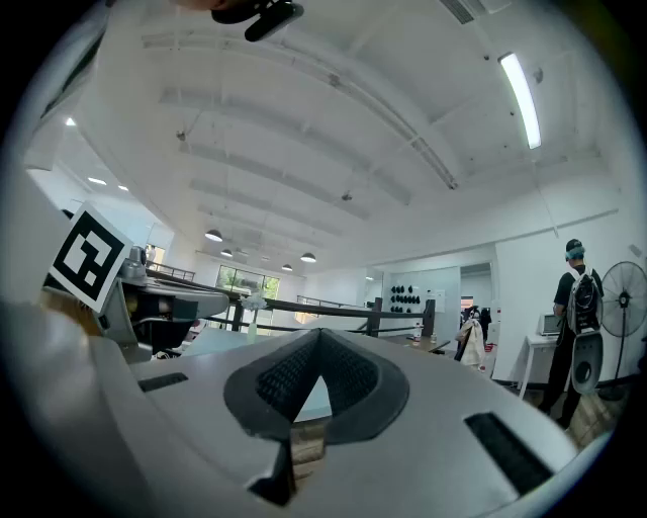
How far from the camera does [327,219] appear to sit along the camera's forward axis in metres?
4.942

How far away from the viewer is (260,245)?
7014 millimetres

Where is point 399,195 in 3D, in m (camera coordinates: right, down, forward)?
(1.739, -1.403, 3.164)

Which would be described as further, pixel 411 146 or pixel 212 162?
pixel 212 162

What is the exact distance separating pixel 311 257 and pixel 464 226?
409.0 centimetres

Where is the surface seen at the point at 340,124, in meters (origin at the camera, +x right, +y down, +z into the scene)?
(0.252, -2.081, 1.960)

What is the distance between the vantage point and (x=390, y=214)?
12.464 feet

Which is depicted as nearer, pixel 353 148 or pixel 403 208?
pixel 353 148

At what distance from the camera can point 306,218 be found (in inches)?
198.13

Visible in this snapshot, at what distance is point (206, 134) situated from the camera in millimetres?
2115

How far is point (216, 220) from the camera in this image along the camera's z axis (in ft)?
17.342

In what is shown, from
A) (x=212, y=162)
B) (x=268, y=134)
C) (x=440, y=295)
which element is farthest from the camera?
(x=440, y=295)

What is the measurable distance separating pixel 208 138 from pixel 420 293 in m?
6.956

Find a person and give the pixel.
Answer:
(562, 290)

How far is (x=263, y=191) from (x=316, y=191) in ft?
5.150

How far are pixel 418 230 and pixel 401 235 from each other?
0.435 meters

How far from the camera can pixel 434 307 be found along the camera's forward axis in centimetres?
245.5

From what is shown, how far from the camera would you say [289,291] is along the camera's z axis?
7.783 m
